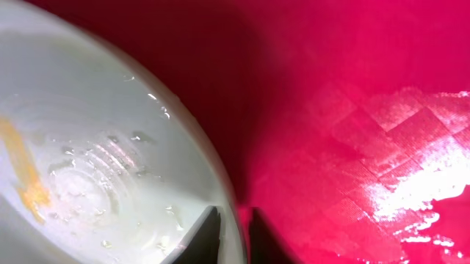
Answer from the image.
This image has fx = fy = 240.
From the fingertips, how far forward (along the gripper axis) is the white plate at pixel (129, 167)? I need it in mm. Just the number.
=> 16
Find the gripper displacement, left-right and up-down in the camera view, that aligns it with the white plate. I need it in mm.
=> 45 left / 13 up
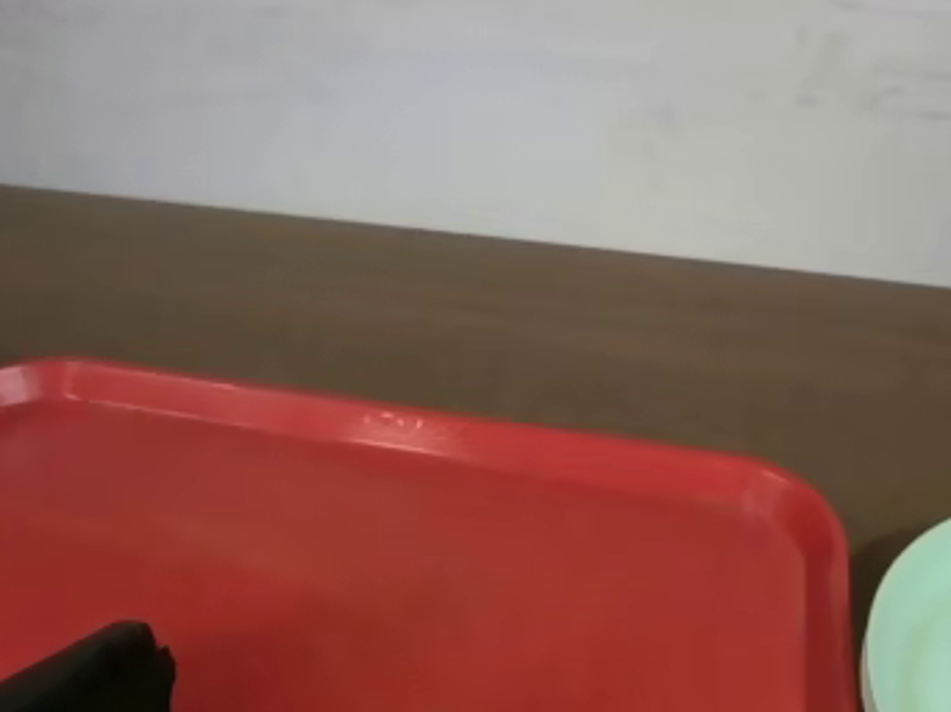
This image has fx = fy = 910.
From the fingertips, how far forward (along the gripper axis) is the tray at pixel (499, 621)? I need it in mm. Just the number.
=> 184
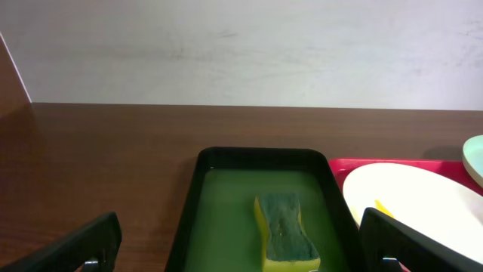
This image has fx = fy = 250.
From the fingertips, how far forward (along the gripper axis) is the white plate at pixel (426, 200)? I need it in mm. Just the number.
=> 193
